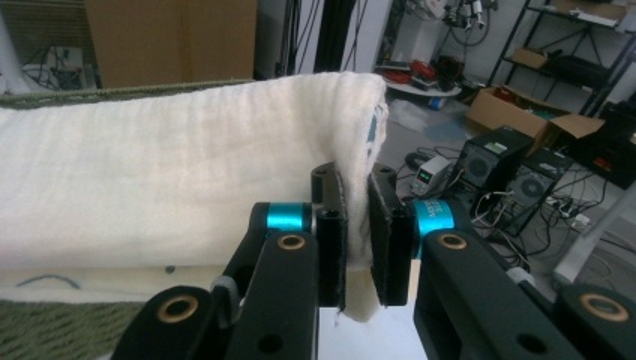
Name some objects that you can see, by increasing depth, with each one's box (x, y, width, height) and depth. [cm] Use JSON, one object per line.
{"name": "green woven mat", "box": [0, 302, 142, 58], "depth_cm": 21.6}
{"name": "green woven mat", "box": [0, 80, 252, 30], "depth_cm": 35.2}
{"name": "black speaker", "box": [489, 148, 84, 88], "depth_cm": 136.5}
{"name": "black speaker", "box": [444, 126, 90, 92], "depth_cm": 140.5}
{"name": "large brown cardboard box", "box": [86, 0, 170, 87], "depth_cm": 146.1}
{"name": "white power adapter", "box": [570, 213, 21, 18], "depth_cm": 164.8}
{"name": "black speaker", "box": [570, 102, 66, 87], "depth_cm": 210.2}
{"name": "black metal shelf", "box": [488, 0, 148, 116], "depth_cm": 220.3}
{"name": "open cardboard box", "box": [466, 87, 138, 65], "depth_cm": 233.0}

